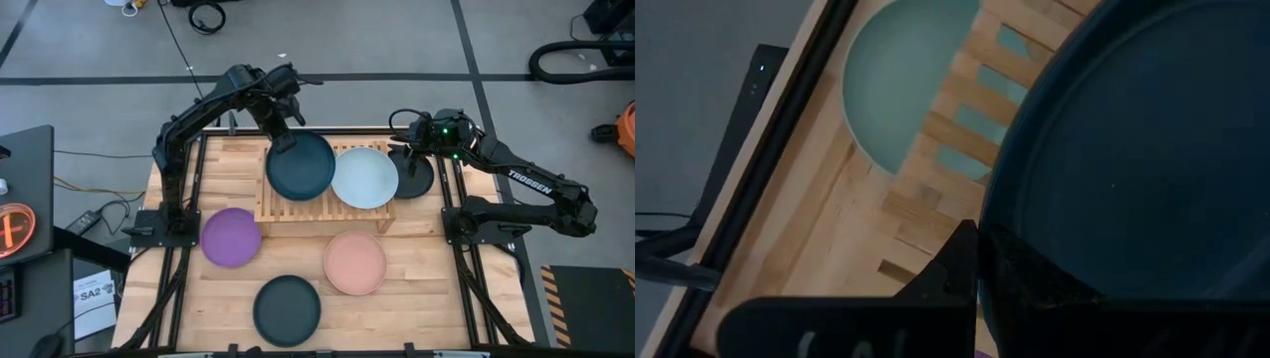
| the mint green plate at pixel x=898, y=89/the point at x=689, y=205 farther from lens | The point at x=689, y=205 |
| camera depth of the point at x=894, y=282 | 205 mm |
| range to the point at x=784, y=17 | 1120 mm |
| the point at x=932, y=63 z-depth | 342 mm |
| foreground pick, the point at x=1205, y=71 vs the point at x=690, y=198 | The point at x=1205, y=71 |
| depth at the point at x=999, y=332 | 84 mm |
